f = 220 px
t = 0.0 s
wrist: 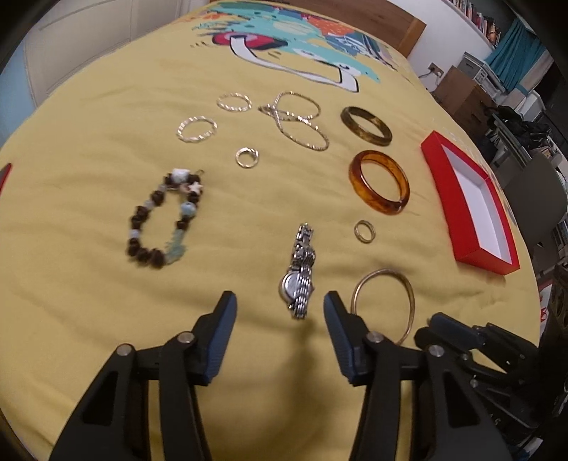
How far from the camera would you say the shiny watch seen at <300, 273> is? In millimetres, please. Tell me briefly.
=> The shiny watch seen at <300, 273> sits about 148 mm away.
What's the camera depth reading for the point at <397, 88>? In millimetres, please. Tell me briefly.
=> Looks like 461 mm.
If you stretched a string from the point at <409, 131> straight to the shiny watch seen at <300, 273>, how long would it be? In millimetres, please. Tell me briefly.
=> Around 328 mm.
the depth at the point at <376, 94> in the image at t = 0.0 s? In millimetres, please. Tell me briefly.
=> Somewhere near 330 mm.
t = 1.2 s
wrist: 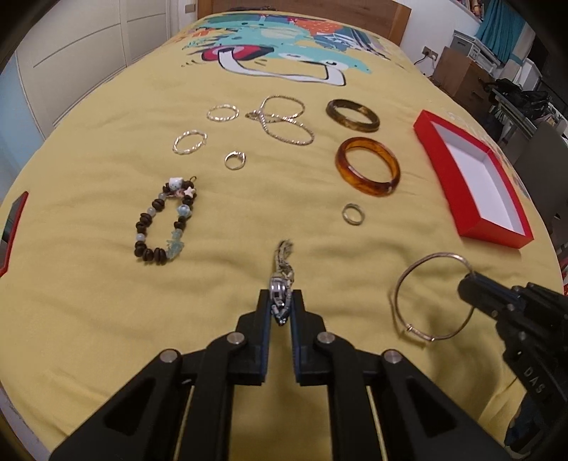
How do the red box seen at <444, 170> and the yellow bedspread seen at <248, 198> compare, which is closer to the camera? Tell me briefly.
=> Pretty sure it's the yellow bedspread.
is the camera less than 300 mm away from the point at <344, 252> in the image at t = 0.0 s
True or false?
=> true
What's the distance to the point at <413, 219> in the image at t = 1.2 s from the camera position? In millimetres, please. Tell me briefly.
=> 187 mm or so.
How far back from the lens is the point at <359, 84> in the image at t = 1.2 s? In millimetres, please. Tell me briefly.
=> Close to 328 mm.
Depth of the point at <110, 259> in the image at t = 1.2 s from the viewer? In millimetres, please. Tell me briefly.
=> Depth: 139 mm.
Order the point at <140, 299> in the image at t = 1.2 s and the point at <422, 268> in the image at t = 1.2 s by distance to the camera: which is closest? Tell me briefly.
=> The point at <140, 299> in the image at t = 1.2 s is nearer the lens.
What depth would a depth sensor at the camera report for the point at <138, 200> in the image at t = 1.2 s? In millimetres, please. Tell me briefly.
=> Depth: 165 mm.
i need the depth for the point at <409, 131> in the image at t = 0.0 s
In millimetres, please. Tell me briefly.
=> Approximately 294 mm.
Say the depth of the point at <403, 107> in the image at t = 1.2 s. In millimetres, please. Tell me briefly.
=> About 305 mm.
